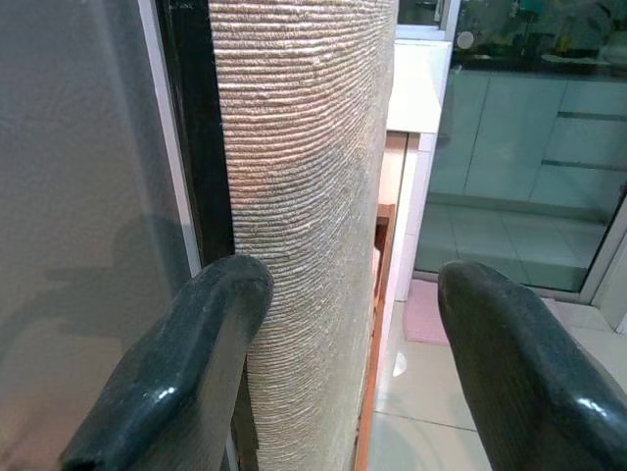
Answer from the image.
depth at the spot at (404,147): 0.64 m
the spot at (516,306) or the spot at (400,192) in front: The spot at (516,306)
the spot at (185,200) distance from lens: 0.11 m
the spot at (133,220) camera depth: 0.11 m
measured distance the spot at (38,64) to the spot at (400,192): 0.62 m
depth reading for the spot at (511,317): 0.07 m
